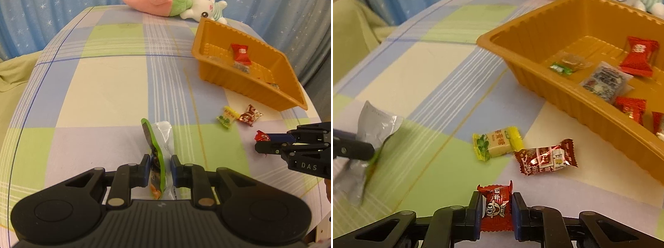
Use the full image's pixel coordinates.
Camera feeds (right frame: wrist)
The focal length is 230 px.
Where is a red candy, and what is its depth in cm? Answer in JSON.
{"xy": [495, 205], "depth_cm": 13.6}
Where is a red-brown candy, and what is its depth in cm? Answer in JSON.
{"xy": [544, 161], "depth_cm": 18.8}
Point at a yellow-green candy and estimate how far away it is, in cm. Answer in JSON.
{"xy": [497, 142], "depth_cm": 21.2}
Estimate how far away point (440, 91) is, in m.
0.294
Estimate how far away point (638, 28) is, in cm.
24.1
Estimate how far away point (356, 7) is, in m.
0.952
